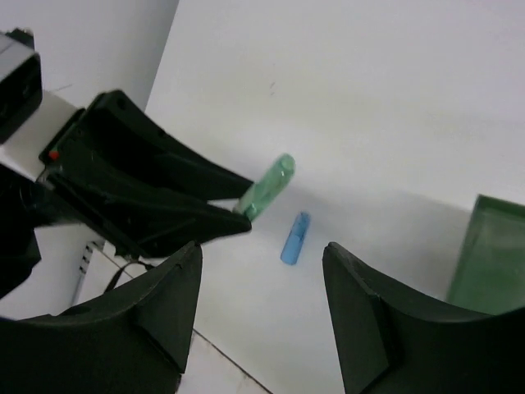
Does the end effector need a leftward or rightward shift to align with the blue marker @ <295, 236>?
right
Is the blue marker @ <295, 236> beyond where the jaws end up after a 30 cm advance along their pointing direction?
no
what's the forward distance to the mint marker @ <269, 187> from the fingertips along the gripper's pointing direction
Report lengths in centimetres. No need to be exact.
6
